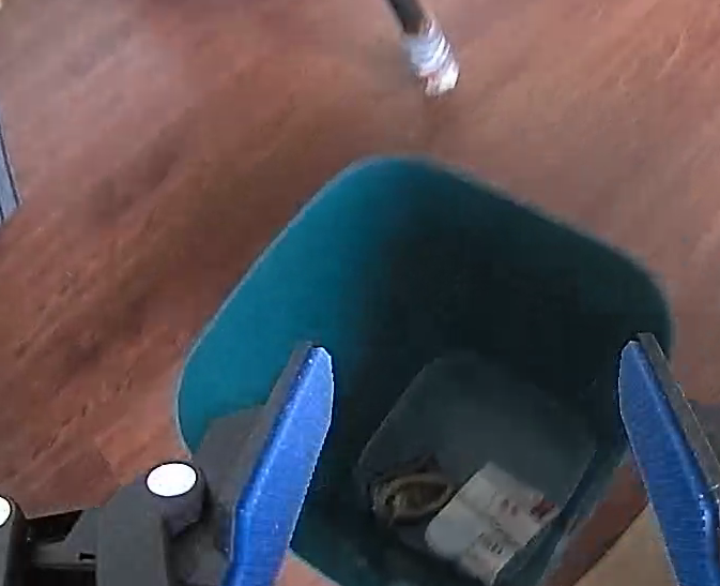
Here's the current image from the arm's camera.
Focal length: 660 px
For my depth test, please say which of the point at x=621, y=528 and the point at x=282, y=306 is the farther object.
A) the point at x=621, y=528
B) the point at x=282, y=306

A

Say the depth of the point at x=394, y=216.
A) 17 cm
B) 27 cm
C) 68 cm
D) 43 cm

D

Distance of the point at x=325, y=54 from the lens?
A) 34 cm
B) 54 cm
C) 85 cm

C

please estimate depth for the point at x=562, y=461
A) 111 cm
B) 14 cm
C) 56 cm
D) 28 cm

C

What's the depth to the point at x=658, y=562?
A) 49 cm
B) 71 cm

A

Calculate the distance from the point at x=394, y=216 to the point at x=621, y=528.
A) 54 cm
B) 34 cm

B

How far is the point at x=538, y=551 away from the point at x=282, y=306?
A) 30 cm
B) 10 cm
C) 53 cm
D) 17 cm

A

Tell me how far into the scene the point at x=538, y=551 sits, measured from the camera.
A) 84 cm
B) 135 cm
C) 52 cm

C

